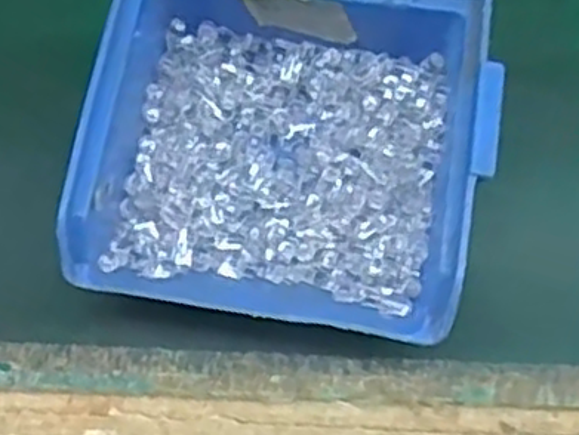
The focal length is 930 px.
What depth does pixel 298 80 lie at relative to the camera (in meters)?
0.277

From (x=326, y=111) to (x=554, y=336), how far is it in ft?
0.303

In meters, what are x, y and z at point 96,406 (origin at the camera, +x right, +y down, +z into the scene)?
(-0.054, 0.053, 0.262)

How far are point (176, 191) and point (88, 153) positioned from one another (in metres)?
0.035

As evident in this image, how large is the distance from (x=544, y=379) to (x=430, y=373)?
31mm

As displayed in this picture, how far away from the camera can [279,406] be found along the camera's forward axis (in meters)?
0.260

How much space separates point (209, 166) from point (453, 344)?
0.087 metres

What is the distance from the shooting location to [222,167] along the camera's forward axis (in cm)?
27.1

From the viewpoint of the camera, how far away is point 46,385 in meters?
0.262

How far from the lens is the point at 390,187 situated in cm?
26.3

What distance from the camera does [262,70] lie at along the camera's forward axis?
0.281 meters

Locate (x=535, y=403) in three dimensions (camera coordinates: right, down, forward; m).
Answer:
(0.068, 0.051, 0.256)

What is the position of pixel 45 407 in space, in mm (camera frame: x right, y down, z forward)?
(-69, 54, 261)

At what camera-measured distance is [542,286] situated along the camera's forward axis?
27.0cm

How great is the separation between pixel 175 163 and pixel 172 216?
1.7cm

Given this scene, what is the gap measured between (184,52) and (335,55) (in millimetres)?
45

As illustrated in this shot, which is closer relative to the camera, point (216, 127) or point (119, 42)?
point (119, 42)

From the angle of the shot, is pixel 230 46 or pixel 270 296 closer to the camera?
pixel 270 296

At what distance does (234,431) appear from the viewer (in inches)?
10.19

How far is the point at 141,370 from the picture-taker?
263mm
